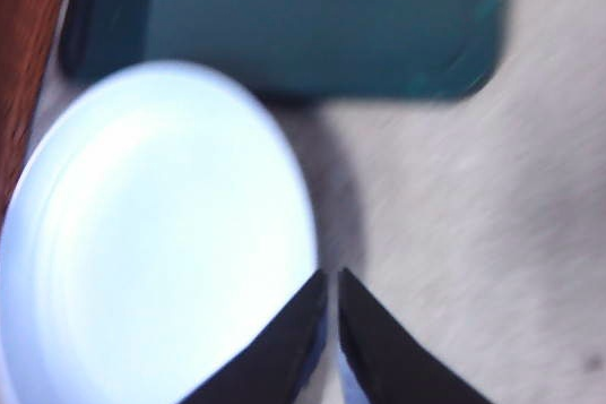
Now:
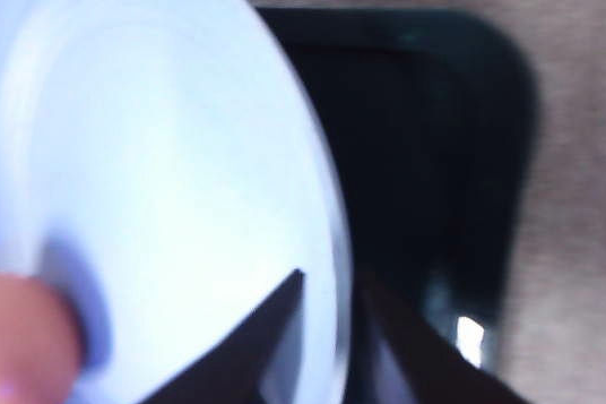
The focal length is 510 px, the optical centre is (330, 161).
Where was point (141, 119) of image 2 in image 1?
out of view
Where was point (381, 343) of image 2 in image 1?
on the gripper
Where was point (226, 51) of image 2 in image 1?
out of view
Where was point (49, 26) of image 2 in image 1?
out of view
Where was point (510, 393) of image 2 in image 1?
on the gripper
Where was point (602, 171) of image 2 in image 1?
out of view
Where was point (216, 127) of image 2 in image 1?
out of view
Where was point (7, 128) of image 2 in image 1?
out of view
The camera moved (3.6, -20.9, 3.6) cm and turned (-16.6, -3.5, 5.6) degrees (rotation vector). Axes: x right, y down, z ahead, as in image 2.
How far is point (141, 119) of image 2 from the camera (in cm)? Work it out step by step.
In image 1: out of view, so can't triangulate
Depth by eye ~ 16.5 cm
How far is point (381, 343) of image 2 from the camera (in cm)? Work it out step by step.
In image 1: it moves with the camera, so can't triangulate
Depth by eye ~ 8.9 cm
